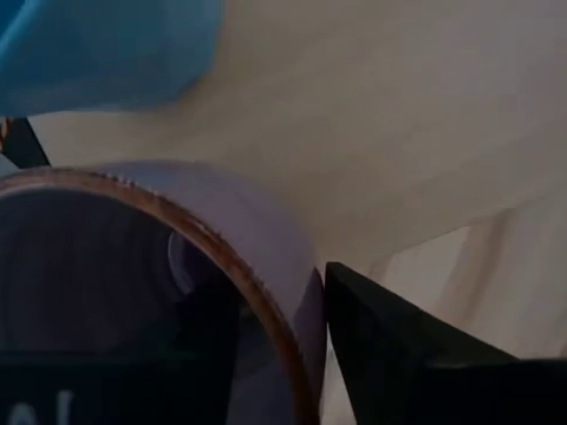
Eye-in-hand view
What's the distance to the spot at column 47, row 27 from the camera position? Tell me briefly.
About 0.064 metres from the camera.
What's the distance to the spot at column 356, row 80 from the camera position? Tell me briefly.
About 0.144 metres from the camera.
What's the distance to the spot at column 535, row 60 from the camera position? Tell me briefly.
About 0.135 metres from the camera.
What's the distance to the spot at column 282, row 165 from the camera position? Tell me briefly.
About 0.154 metres from the camera.
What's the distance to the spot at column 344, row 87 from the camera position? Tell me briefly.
About 0.146 metres from the camera.
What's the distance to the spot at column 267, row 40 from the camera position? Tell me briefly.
About 0.147 metres from the camera.
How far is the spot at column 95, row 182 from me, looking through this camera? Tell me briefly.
0.069 metres.
